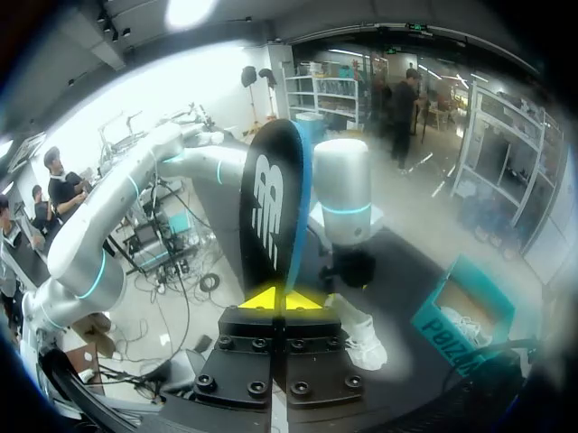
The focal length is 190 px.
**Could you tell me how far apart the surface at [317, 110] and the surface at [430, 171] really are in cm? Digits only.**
276

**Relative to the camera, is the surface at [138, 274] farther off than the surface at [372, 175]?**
no

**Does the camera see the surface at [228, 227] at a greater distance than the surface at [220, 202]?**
no

